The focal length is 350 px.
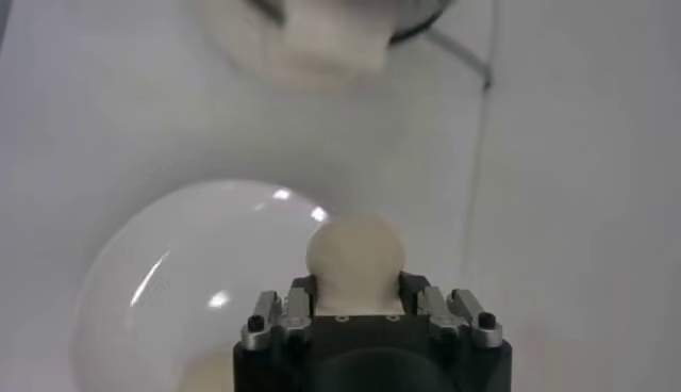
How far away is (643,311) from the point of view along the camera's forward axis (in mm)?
674

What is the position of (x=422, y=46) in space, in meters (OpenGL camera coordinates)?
(0.118, 0.231, -0.518)

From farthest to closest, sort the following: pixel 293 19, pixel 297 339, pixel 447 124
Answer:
pixel 447 124, pixel 293 19, pixel 297 339

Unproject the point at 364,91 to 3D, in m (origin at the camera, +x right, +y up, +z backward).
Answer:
(0.029, 0.152, -0.481)

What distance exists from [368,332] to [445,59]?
1.612 ft

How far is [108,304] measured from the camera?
353 mm

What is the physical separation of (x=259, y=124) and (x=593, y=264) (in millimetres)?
627

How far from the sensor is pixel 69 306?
1.149 feet

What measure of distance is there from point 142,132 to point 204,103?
0.244 ft

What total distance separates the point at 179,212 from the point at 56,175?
4.83 inches

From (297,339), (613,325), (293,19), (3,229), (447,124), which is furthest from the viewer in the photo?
(613,325)

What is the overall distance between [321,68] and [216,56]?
17.3 cm

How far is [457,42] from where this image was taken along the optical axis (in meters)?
0.542

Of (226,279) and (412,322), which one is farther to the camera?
(226,279)

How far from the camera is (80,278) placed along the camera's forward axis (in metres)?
0.354

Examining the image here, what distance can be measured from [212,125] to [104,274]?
19.2 centimetres

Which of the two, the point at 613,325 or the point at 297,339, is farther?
the point at 613,325

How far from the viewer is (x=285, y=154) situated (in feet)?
1.435

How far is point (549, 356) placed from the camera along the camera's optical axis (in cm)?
58.5

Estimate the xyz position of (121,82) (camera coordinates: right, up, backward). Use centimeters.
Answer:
(-23.9, 12.9, -37.4)

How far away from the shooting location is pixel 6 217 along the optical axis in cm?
33.4

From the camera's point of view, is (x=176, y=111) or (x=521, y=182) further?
(x=521, y=182)

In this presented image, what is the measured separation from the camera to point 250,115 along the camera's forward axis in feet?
1.387
